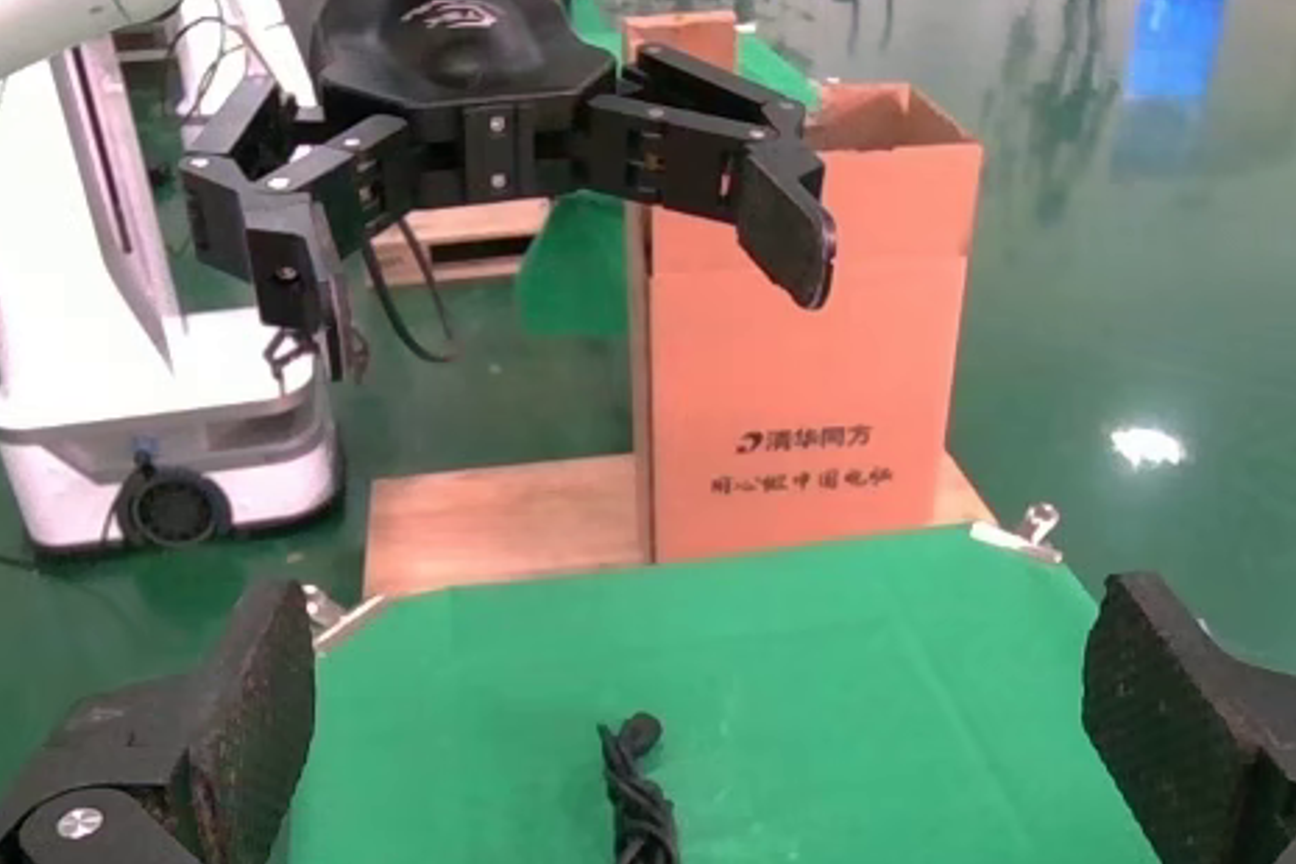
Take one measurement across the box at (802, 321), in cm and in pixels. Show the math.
Actual span ≈ 38.8 cm
Edge pixels: (633, 326), (959, 318)
Span in pixels = √((959 - 633)² + (326 - 318)²) = 326 px
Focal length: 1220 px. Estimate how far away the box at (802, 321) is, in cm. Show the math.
Distance from the camera = focal length · actual span / span in pixels = 1220 · 38.8 / 326 = 145.2 cm
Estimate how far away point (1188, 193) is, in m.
3.13
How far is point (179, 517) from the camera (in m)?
2.05
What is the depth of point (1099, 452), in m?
2.16
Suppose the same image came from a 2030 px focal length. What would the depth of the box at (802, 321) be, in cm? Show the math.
Distance from the camera = focal length · actual span / span in pixels = 2030 · 38.8 / 326 = 241.6 cm
